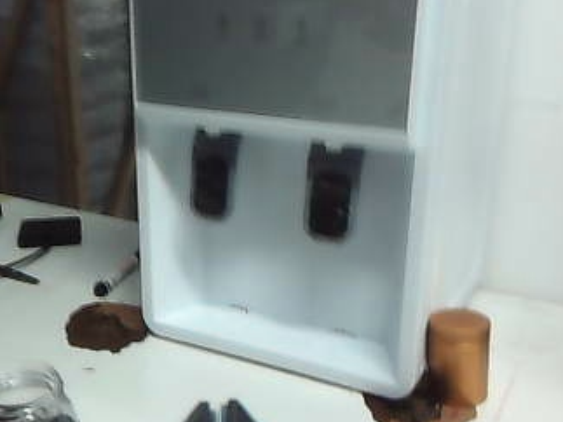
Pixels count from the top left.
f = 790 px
(1) What's the range from the camera to pixel [79, 89]?
A) 2.302 m
B) 3.607 m
Solution: A
(2) What is the true 3D distance from pixel [211, 54] to pixel [555, 224]?
A) 0.677 m
B) 0.396 m
C) 1.156 m
Solution: B
(3) Along the viewing direction, how far away is pixel [81, 75]?
A) 2.300 m
B) 1.464 m
Solution: A
